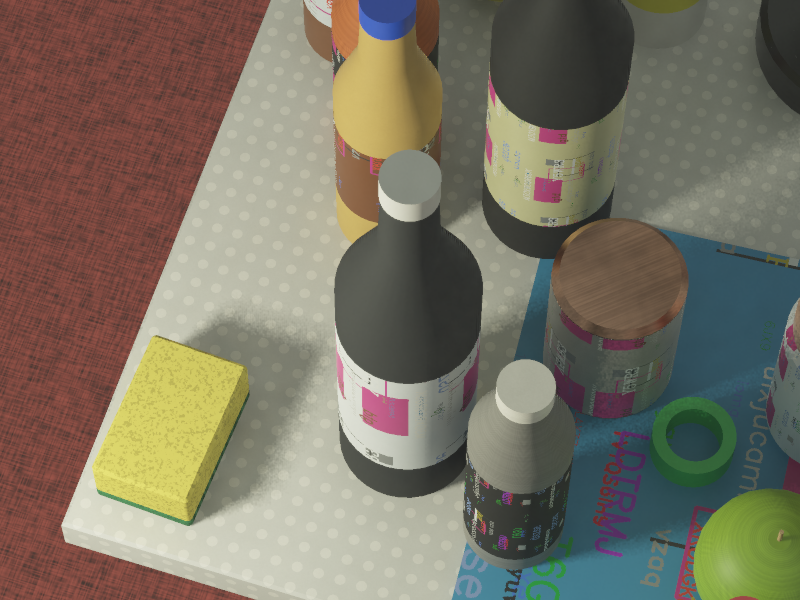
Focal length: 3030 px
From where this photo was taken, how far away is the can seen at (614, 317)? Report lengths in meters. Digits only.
1.62

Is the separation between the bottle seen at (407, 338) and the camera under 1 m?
No

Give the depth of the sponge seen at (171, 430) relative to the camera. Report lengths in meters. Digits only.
1.67

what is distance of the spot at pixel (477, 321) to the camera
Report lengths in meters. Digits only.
1.55

